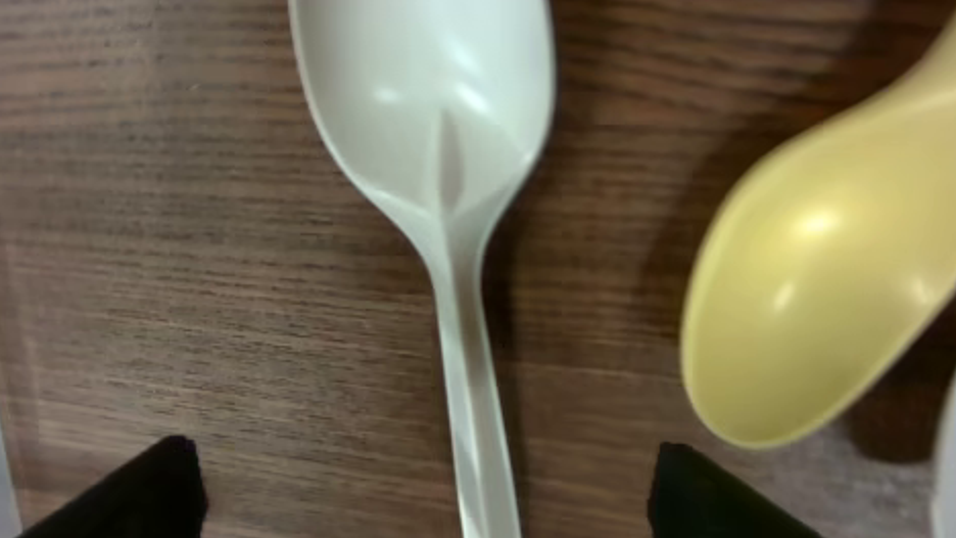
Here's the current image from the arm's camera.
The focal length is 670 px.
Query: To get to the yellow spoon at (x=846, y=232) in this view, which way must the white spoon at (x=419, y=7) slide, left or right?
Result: right
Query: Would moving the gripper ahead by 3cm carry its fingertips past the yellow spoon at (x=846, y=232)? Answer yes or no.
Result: yes
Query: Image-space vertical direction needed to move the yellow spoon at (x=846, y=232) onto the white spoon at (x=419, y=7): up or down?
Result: up
